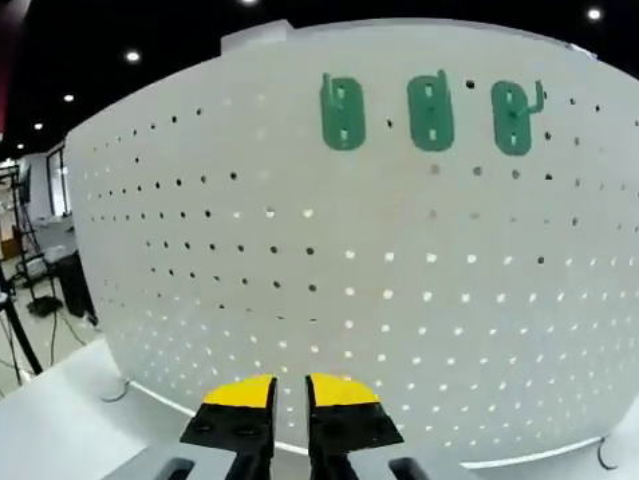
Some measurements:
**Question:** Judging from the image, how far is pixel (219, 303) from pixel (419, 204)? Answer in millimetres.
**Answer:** Roughly 168 millimetres in a straight line.

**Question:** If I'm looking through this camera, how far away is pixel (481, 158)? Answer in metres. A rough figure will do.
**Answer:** Roughly 0.14 metres from the viewpoint.

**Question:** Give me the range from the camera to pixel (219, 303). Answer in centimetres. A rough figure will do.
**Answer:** The camera is 22 centimetres from pixel (219, 303).

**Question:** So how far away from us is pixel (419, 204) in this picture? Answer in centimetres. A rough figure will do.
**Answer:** Looks like 16 centimetres.

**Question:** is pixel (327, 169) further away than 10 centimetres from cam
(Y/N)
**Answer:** Y

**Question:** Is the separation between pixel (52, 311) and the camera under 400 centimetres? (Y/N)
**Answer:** Y

